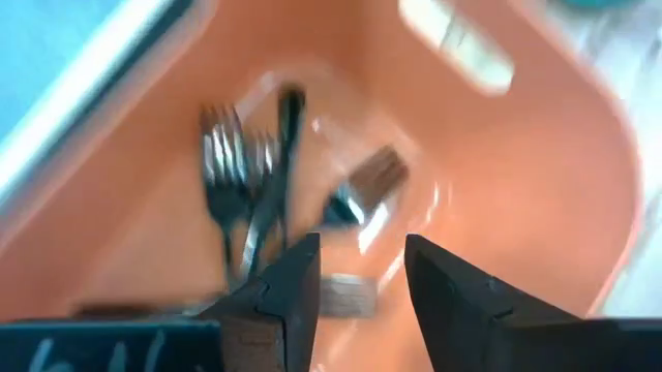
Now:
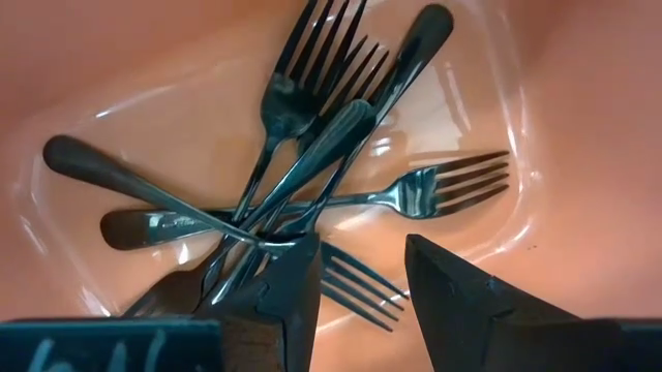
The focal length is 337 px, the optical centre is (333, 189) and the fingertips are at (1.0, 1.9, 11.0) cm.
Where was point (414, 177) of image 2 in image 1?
[338, 202]
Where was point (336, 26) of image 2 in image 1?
[232, 136]
